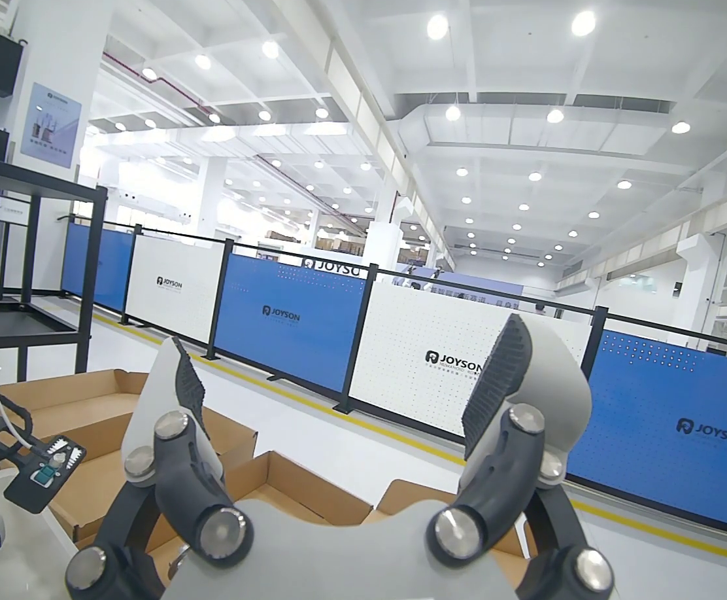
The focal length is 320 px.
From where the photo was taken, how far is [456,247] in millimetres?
7088

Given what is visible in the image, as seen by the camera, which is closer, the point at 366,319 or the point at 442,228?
the point at 366,319

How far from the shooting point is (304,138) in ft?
14.044

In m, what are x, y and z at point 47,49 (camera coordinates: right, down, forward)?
(-2.511, -2.009, 2.159)

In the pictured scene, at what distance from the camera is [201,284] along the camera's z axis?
2550 mm

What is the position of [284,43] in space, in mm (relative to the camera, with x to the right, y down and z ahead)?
(-790, -2513, 2985)

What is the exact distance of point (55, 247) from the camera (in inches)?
112.59

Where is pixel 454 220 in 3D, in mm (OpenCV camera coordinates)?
(1846, -1589, 6701)

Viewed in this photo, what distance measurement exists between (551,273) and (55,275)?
8.317 m

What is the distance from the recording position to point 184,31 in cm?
299.0

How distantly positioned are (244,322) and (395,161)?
3357mm

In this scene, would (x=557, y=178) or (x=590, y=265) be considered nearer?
(x=557, y=178)

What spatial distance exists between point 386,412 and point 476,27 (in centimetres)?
338.8

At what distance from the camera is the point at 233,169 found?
5883 millimetres

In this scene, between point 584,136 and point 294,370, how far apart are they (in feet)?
14.621

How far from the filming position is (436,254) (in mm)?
6419

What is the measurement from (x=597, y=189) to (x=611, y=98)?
1.741 metres

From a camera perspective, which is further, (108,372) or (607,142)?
(607,142)

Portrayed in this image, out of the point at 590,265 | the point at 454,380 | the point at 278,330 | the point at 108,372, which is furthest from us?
the point at 590,265

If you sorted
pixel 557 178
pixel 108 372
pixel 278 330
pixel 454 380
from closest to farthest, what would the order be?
pixel 108 372
pixel 454 380
pixel 278 330
pixel 557 178

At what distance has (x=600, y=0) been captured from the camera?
87.87 inches

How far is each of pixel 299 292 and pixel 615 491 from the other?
85.99 inches

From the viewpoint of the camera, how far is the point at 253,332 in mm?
2400
